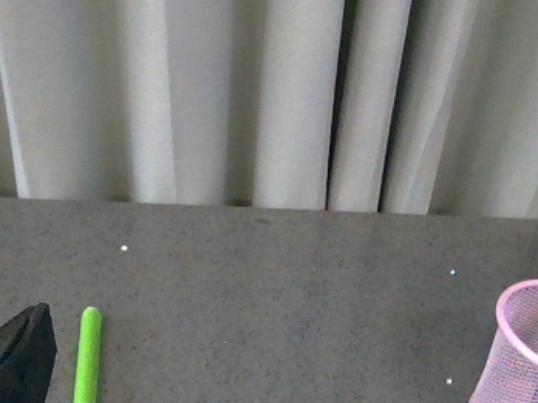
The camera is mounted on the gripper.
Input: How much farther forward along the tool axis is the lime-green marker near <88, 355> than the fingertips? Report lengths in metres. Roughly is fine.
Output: The lime-green marker near <88, 355> is 0.26 metres ahead.
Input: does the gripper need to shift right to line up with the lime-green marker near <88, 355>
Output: No.
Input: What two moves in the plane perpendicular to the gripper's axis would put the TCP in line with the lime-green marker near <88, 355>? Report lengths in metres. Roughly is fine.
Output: Go 0.12 metres left and 0.25 metres down.
